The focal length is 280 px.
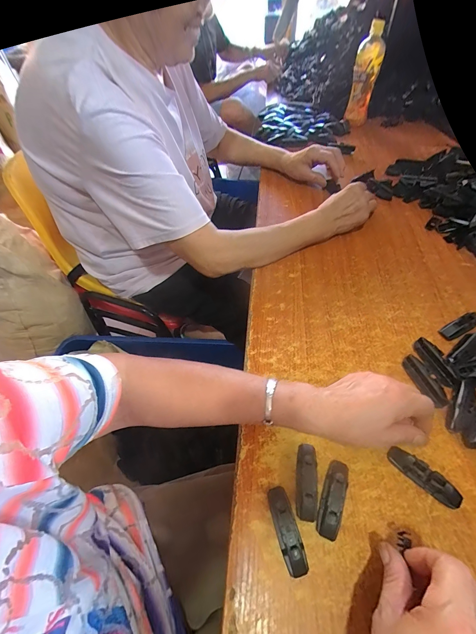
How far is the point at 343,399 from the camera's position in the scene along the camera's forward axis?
0.294 meters

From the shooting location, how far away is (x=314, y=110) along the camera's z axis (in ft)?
3.053

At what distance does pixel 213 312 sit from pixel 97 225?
325mm

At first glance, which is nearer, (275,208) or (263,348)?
(263,348)

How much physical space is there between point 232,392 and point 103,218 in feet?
1.506

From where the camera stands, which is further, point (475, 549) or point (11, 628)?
point (475, 549)

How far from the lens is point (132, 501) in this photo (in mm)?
384

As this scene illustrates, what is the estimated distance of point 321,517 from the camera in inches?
11.18

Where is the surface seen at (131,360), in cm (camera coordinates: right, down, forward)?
(-11.5, 4.8, 30.3)

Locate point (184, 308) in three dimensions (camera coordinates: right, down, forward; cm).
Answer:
(-13.5, -2.0, 70.1)

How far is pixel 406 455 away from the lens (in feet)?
1.030

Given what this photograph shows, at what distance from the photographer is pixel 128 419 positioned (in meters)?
0.301

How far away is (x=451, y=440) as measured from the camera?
333mm

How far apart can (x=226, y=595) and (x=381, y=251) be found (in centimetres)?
55.0

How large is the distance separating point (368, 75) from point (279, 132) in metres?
0.276

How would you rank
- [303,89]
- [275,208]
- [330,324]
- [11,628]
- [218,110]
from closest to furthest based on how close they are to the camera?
[11,628] → [330,324] → [275,208] → [303,89] → [218,110]

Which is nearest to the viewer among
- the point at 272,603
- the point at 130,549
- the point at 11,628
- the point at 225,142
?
the point at 11,628

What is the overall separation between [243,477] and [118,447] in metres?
0.657

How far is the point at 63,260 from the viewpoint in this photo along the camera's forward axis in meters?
0.746

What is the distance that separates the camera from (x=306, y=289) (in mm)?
487

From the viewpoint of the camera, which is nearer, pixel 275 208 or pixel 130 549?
pixel 130 549

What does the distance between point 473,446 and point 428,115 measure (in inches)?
42.69

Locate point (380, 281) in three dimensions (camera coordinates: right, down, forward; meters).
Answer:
(0.249, -0.063, 0.490)
